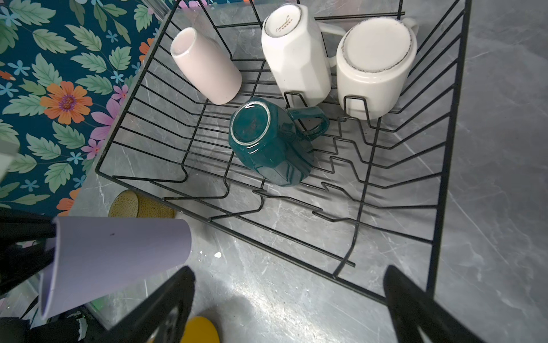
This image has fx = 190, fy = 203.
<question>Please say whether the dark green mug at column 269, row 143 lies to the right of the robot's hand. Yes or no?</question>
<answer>no</answer>
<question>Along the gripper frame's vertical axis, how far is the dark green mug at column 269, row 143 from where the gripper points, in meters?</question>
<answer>Move 0.02 m up.</answer>
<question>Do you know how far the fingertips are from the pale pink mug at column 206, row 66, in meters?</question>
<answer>It measures 0.32 m.</answer>
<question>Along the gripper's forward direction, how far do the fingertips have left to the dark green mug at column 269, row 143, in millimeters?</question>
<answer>119 mm more.</answer>
